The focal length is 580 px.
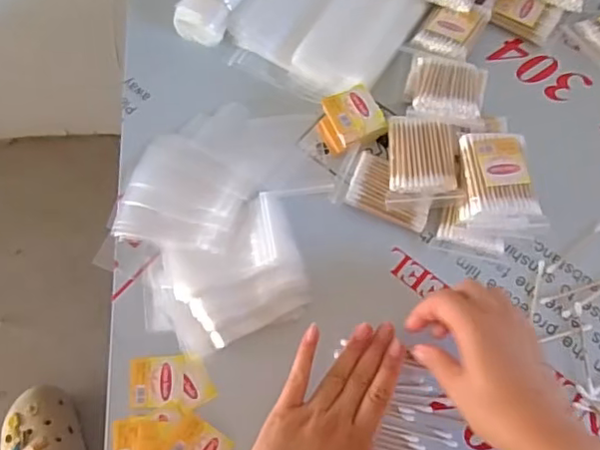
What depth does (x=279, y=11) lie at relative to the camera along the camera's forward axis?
0.58 metres

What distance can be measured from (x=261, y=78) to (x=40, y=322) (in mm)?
708

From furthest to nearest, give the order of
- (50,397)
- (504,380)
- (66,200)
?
(66,200) > (50,397) > (504,380)

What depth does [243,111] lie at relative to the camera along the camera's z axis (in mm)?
558

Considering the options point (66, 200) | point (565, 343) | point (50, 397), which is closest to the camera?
point (565, 343)

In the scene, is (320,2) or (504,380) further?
(320,2)

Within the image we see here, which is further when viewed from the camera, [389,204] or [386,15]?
[386,15]

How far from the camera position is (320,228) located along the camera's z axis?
20.27 inches

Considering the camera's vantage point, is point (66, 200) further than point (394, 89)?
Yes

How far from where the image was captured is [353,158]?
53.6 cm

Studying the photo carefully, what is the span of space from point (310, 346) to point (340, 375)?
0.104 ft

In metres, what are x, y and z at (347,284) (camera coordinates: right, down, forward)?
(0.040, 0.050, 0.511)

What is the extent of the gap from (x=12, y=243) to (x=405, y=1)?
78.4cm

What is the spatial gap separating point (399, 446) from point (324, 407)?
7.0 cm

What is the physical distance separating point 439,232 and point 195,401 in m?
0.25

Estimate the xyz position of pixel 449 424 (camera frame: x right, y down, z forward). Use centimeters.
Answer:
(11.4, 15.3, 47.2)

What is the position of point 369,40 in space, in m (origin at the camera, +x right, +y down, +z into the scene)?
(0.070, -0.188, 0.579)

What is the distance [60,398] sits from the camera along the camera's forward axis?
34.24 inches

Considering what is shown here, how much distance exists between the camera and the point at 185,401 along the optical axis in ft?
1.55

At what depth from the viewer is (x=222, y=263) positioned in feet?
1.63

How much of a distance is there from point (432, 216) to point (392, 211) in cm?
3.6

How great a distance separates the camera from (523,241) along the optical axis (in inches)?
20.45

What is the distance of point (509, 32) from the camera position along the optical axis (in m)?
0.59
